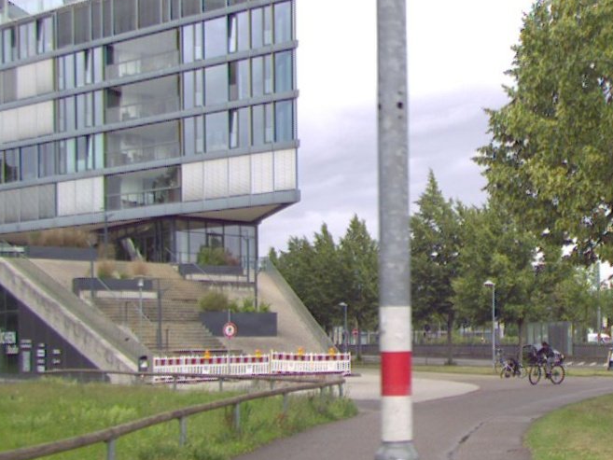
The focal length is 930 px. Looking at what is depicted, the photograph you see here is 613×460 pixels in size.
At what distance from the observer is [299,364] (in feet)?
137

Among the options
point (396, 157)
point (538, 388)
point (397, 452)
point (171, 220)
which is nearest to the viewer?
point (396, 157)

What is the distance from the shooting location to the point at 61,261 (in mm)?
55012

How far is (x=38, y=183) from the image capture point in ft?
231

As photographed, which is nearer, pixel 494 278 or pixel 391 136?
pixel 391 136

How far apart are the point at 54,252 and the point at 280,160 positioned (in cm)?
1402

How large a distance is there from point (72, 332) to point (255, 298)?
13911 mm

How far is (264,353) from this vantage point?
44.8m

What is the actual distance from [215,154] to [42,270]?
537 inches

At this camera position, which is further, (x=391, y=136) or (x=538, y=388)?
(x=538, y=388)

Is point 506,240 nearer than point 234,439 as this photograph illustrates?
No

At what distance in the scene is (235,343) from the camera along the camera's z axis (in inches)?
1787

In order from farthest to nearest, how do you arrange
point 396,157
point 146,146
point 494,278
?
point 146,146, point 494,278, point 396,157

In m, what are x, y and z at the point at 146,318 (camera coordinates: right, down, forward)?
(-7.83, 4.26, 46.57)

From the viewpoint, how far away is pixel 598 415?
17.8 meters

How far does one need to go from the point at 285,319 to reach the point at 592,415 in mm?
34813

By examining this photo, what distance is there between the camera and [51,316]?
45905mm

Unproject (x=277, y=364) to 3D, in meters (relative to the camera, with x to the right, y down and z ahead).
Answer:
(-1.24, 5.73, 41.07)

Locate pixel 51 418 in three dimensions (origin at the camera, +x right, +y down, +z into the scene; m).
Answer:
(-5.14, 3.71, 19.22)

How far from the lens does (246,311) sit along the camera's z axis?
4711 cm

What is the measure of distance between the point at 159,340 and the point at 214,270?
1465cm

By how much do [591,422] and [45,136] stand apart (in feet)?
196

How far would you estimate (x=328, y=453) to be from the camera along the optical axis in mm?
12375
